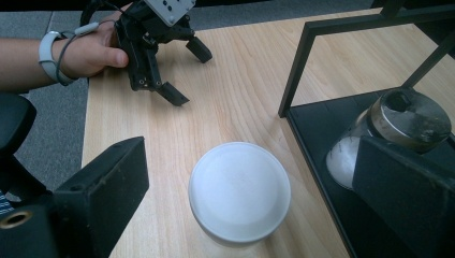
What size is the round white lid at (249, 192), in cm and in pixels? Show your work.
Actual span ≈ 5.4 cm
Edges: (189, 192), (290, 192)
Span in the image = 290 − 189 = 101 px
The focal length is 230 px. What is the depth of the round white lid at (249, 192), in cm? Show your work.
Depth = focal length × actual span / span in the image = 230 × 5.4 / 101 = 12.3 cm
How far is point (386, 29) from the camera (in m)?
0.434
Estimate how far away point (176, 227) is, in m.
0.238
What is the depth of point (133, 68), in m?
0.273
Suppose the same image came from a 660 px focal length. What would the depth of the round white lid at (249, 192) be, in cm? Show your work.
Depth = focal length × actual span / span in the image = 660 × 5.4 / 101 = 35.3 cm
